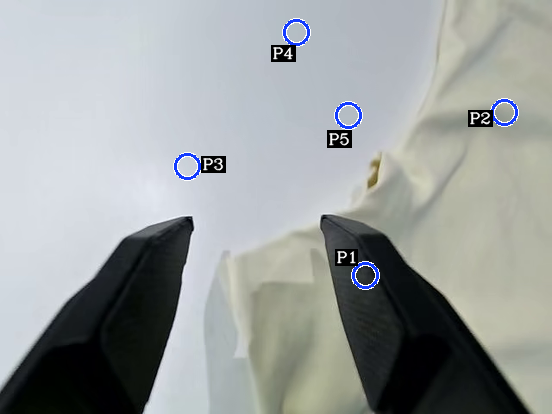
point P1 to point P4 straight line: 0.19 metres
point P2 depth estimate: 0.19 metres
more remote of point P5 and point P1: point P5
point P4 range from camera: 0.19 metres
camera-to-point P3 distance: 0.16 metres
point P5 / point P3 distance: 0.11 metres
